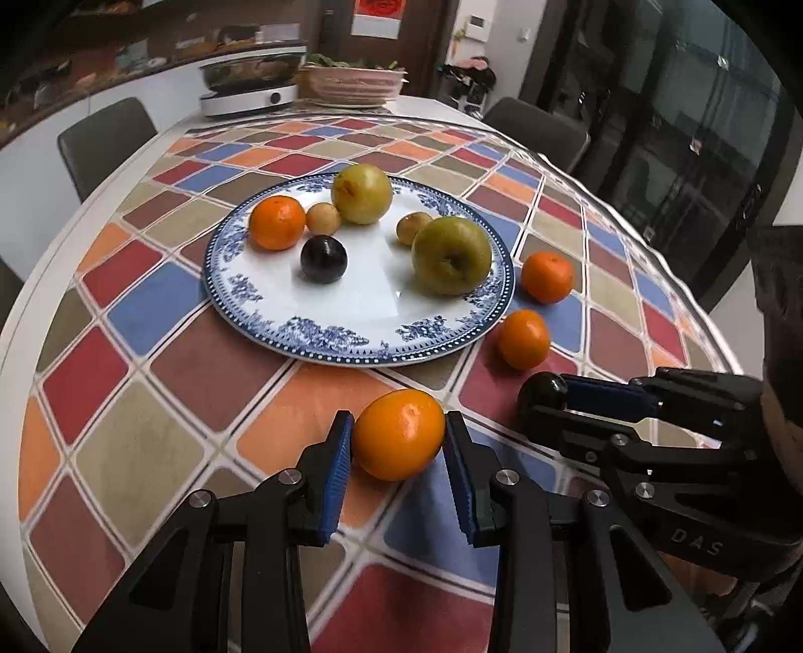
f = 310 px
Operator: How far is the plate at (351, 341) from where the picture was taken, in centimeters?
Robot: Roughly 15.1 cm.
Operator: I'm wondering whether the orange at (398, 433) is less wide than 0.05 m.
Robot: Yes.
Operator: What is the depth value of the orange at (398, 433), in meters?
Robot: Approximately 0.103 m.
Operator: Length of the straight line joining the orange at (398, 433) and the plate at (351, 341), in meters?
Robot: The distance is about 0.062 m.
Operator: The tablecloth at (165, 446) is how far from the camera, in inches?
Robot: Depth: 4.3 in.
